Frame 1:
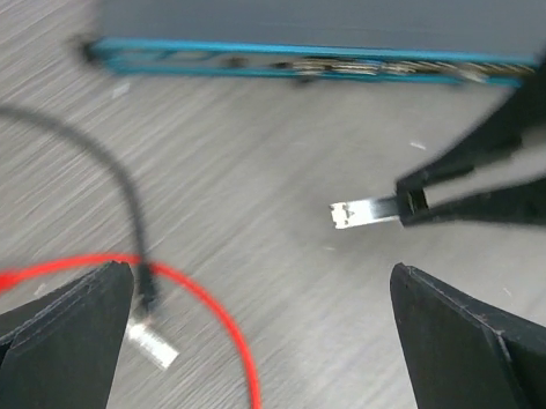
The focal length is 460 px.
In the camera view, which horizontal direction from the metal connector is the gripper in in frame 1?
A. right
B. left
B. left
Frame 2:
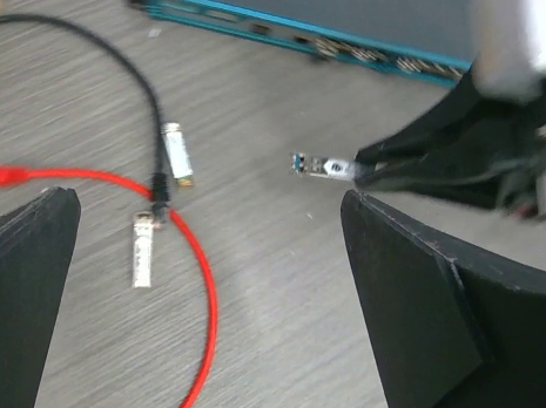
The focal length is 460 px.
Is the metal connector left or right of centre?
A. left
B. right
A. left
